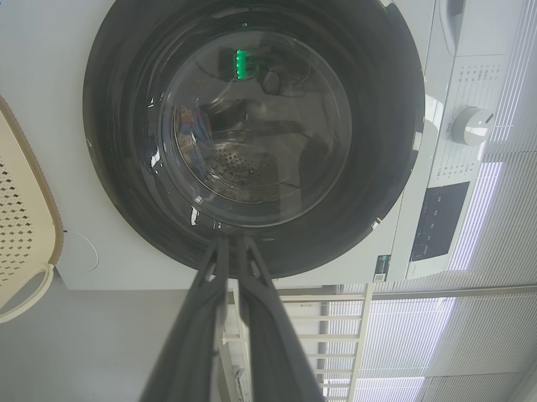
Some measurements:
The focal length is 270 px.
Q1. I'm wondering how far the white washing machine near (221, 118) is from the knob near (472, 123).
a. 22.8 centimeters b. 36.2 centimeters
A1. b

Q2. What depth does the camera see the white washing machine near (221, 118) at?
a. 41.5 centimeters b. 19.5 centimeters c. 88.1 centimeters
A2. a

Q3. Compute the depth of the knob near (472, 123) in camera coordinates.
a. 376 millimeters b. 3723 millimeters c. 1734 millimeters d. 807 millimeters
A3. a

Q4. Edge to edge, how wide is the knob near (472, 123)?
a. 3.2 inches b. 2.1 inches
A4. b

